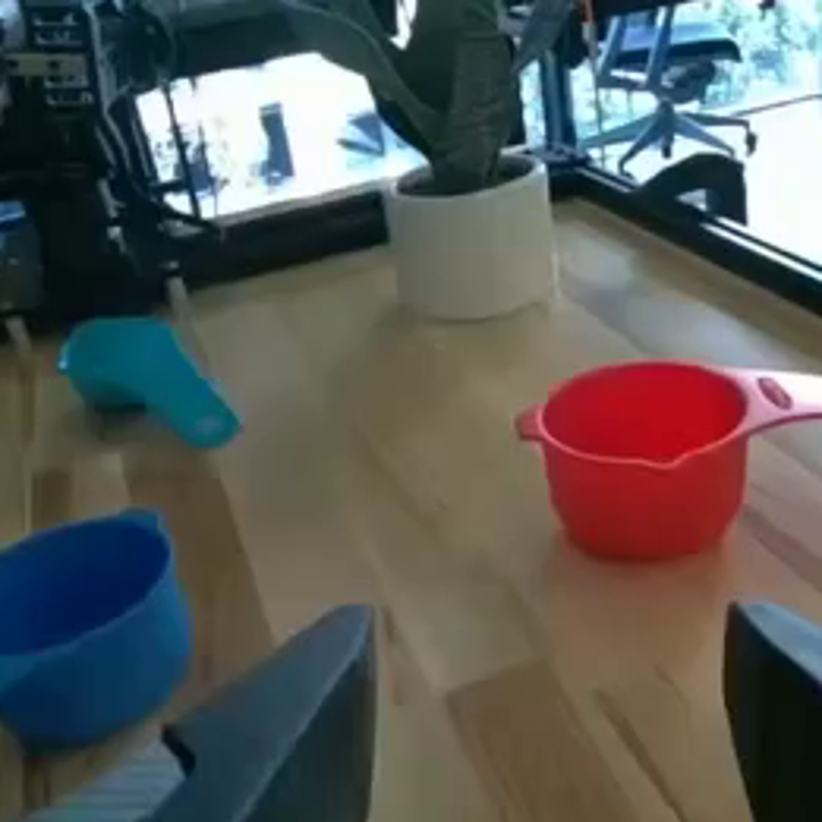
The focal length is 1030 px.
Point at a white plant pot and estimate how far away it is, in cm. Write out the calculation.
Location: (470, 240)
Opposite edges: (394, 252), (553, 229)
Span in pixels = √((553 − 394)² + (252 − 229)²) = 161 px
Real span ≈ 9.5 cm
Distance from the camera = focal length × real span ÷ span in pixels = 1030 × 9.5 ÷ 161 = 60.8 cm
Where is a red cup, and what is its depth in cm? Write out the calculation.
Location: (647, 423)
Opposite edges: (554, 506), (814, 377)
Span in pixels = √((814 − 554)² + (506 − 377)²) = 290 px
Real span ≈ 11.1 cm
Distance from the camera = focal length × real span ÷ span in pixels = 1030 × 11.1 ÷ 290 = 39.4 cm
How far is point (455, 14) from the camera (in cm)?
51.5
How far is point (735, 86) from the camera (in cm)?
373.6
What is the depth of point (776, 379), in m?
0.388
